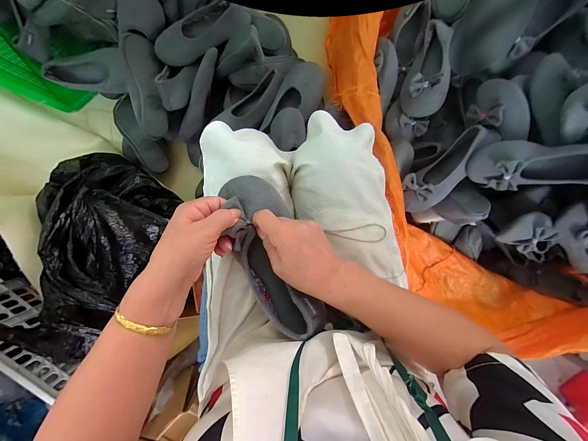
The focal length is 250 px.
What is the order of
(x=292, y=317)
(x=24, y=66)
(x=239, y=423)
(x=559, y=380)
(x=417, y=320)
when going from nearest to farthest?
(x=239, y=423) < (x=417, y=320) < (x=292, y=317) < (x=24, y=66) < (x=559, y=380)

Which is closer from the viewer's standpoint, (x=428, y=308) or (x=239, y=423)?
(x=239, y=423)

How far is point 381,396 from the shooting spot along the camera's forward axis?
20.0 centimetres

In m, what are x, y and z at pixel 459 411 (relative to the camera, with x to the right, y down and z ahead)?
(0.170, 0.197, 0.257)

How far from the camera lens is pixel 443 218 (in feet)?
2.070

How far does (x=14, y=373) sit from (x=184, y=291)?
61.3cm

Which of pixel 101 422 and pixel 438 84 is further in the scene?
pixel 438 84

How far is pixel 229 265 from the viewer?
35.6 centimetres

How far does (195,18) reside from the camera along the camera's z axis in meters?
0.620

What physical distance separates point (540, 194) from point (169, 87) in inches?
36.15

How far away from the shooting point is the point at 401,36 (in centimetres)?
64.7

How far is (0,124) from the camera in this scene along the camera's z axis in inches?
28.69

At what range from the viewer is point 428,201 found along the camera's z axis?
1.895ft

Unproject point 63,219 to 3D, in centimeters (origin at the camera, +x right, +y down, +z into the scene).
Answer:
(-51.3, -0.2, 55.2)

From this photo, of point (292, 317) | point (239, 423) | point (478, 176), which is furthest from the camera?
point (478, 176)

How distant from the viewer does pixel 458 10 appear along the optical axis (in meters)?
0.662

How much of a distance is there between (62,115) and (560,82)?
1.246 metres

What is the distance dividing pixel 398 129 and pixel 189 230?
0.575m

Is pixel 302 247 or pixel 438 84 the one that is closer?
pixel 302 247

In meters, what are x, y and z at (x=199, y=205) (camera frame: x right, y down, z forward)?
(-0.109, -0.017, 0.287)

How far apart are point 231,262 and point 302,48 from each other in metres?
0.734

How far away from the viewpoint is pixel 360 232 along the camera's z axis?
34.9 cm

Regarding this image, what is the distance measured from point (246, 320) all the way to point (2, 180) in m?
0.961
